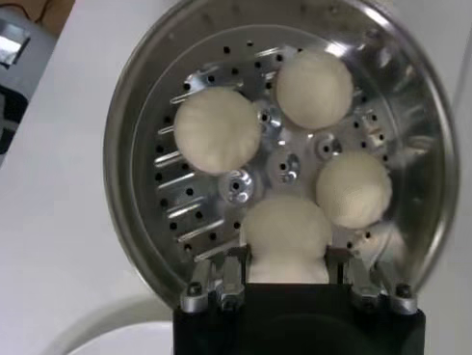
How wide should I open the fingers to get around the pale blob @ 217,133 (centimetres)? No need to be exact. 7 centimetres.
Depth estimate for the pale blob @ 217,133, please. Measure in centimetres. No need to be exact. 25 centimetres.
